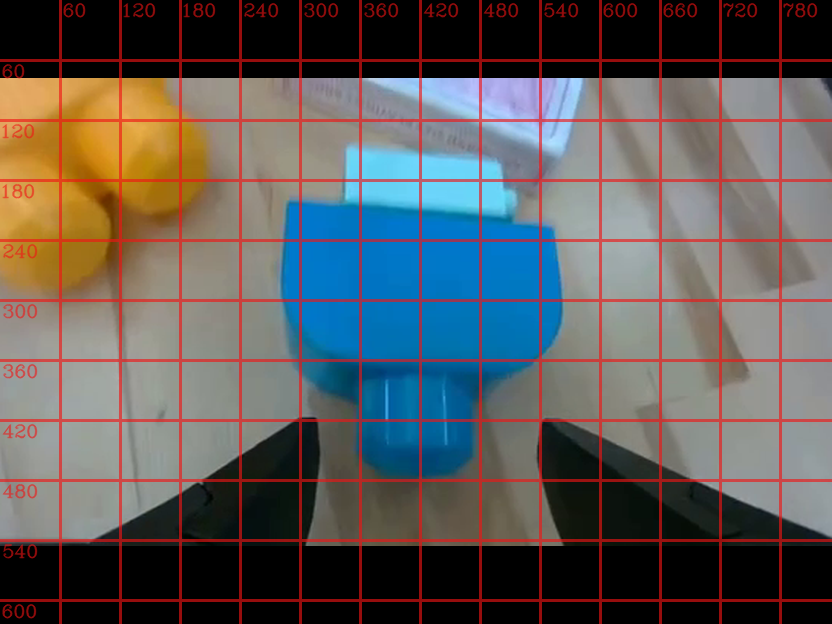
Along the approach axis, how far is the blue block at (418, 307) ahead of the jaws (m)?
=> 0.007
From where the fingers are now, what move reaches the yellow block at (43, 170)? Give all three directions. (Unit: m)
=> left 0.087, then up 0.057, then forward 0.019
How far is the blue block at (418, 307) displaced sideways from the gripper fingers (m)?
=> left 0.004
